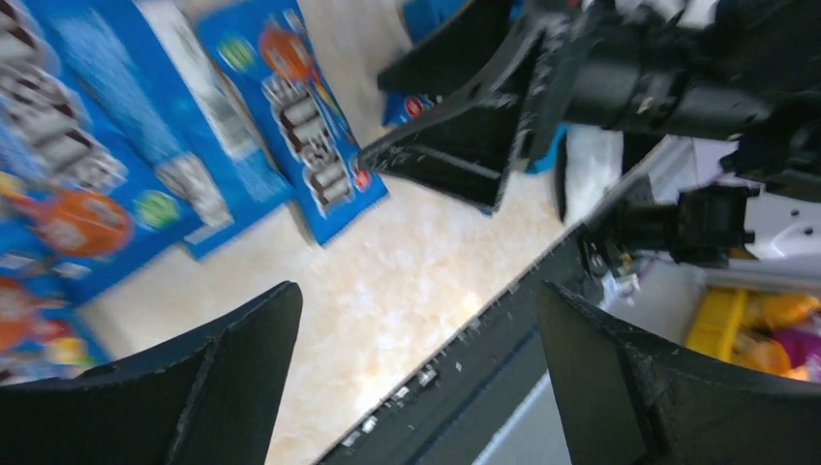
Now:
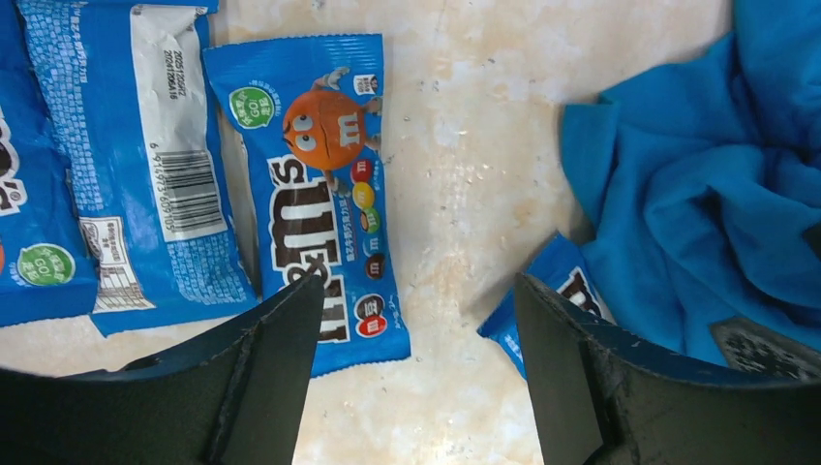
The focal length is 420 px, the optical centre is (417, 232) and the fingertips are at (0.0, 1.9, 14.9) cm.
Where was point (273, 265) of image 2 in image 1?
[294, 154]
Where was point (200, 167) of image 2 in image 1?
[226, 103]
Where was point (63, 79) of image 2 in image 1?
[107, 63]
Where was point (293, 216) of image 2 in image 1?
[295, 114]
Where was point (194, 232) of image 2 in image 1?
[242, 147]
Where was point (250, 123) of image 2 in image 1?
[240, 63]
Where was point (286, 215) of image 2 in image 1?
[289, 115]
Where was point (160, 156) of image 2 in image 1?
[205, 100]
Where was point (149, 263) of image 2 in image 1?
[228, 180]
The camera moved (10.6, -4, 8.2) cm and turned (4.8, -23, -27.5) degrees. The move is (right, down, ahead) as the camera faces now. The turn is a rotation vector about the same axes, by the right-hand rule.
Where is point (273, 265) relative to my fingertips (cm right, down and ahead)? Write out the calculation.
Match in image 1: (294, 154)
Lens distortion: small
With the camera's turn undone = (294, 154) rotated by (-4.8, 23, 27.5) degrees = (500, 183)
Parallax in x = 500 - 273 = 227 px
Pixels from centre = 500 - 417 = 83 px
Depth = (focal length * move right - pixels from centre * move ahead) / parallax = (420 * 10.6 - 83 * 8.2) / 227 = (4452 - 680.6) / 227 = 3771.4 / 227 = 16.6 cm
Right of the camera = (x - centre x) * depth / focal length = (273 - 417) * 16.6 / 420 = -5.7 cm
Down from the camera = (y - centre y) * depth / focal length = (265 - 232) * 16.6 / 420 = 1.3 cm
From the fingertips = (right, down, depth) - fingertips = (-5.7, 1.3, 16.6) - (0.0, 1.9, 14.9) = (-5.7, -0.6, 1.7) cm
If I closed now, would that point be between the fingertips? no
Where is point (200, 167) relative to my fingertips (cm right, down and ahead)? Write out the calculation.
Match in image 1: (226, 103)
Lens distortion: small
With the camera's turn undone = (226, 103) rotated by (-4.8, 23, 27.5) degrees = (467, 118)
Parallax in x = 467 - 200 = 267 px
Pixels from centre = 467 - 417 = 50 px
Depth = (focal length * move right - pixels from centre * move ahead) / parallax = (420 * 10.6 - 50 * 8.2) / 267 = (4452 - 410) / 267 = 4042 / 267 = 15.1 cm
Right of the camera = (x - centre x) * depth / focal length = (200 - 417) * 15.1 / 420 = -7.8 cm
Down from the camera = (y - centre y) * depth / focal length = (167 - 232) * 15.1 / 420 = -2.3 cm
From the fingertips = (right, down, depth) - fingertips = (-7.8, -2.3, 15.1) - (0.0, 1.9, 14.9) = (-7.8, -4.2, 0.2) cm
If I closed now, would that point be between the fingertips? no
